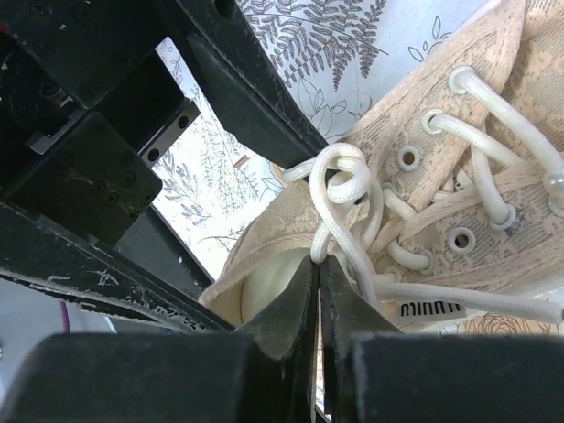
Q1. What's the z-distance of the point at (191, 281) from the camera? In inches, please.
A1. Close to 12.3 inches.

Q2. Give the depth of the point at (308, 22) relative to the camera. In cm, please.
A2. Around 23.4 centimetres.

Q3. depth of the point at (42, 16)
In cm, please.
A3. About 11.5 centimetres from the camera.

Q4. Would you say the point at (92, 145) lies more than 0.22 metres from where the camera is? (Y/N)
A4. N.

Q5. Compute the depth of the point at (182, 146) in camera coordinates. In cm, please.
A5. Estimated at 32.1 centimetres.

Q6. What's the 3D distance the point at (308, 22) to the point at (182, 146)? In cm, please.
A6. Best guess: 14.1 centimetres.

